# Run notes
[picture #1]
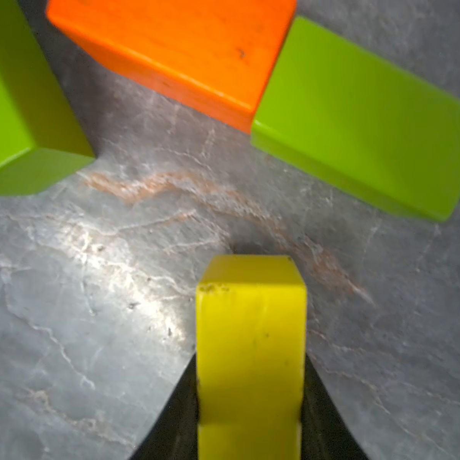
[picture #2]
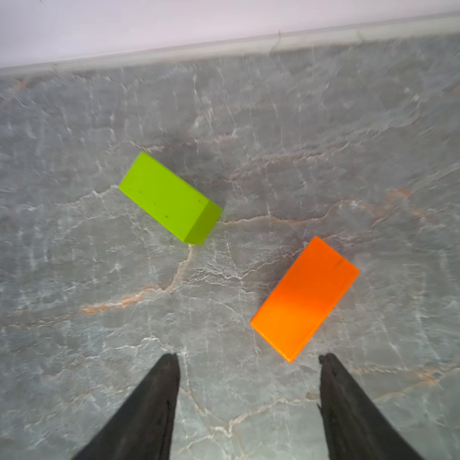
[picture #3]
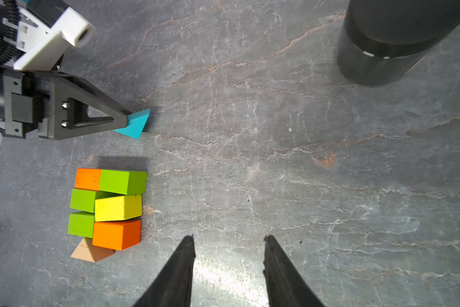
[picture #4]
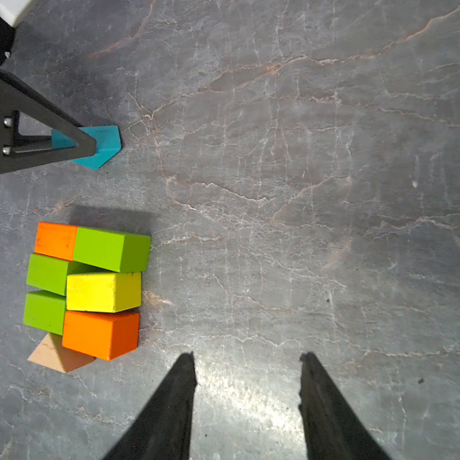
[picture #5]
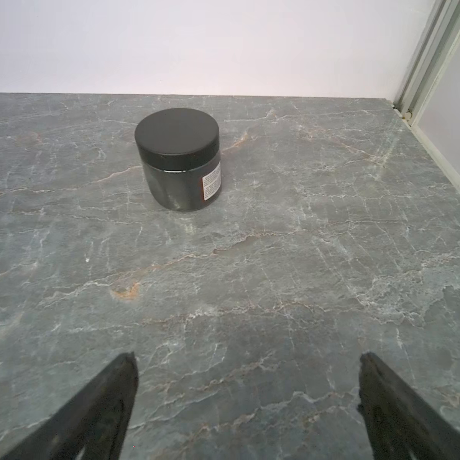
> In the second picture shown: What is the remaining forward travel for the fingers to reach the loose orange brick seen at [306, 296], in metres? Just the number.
0.049
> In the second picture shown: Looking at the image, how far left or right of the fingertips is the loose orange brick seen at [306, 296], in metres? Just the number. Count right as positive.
+0.033
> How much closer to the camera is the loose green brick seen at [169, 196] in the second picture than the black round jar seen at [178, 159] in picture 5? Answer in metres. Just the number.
0.030
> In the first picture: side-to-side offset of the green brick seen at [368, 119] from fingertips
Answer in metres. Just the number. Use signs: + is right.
+0.033
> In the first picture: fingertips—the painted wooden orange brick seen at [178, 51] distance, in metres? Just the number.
0.098
